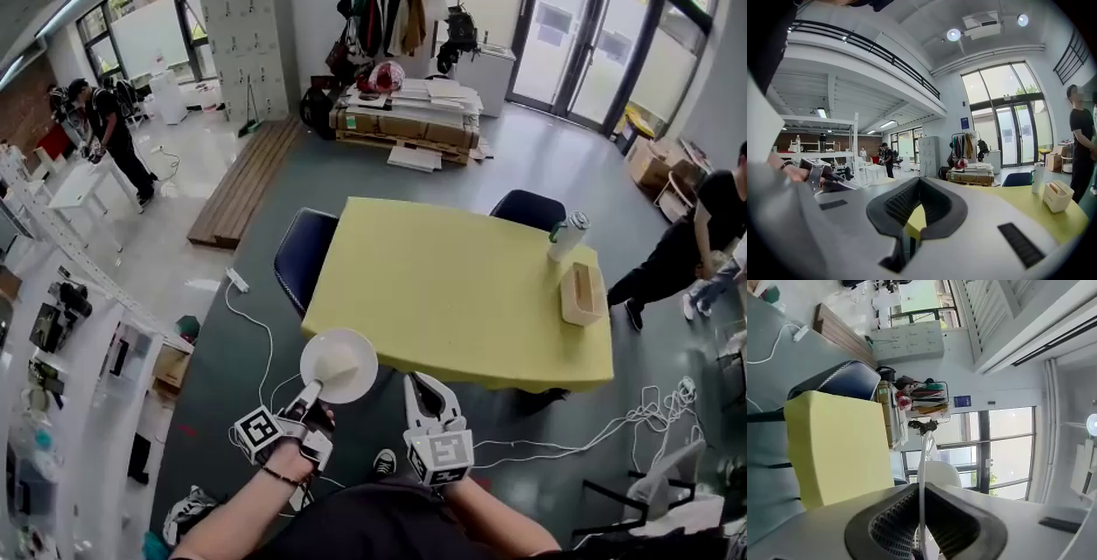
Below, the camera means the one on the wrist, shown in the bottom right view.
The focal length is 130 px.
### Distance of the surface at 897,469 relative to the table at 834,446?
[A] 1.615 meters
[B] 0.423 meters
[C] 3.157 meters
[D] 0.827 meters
C

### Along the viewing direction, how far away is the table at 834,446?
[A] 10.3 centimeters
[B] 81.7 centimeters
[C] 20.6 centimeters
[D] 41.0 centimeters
D

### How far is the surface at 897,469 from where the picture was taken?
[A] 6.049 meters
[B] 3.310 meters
B

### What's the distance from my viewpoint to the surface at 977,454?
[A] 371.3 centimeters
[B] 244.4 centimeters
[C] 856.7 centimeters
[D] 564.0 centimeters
A

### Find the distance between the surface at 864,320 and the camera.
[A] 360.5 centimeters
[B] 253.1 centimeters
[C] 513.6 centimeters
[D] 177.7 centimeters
B

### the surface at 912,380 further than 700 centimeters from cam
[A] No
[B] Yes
A

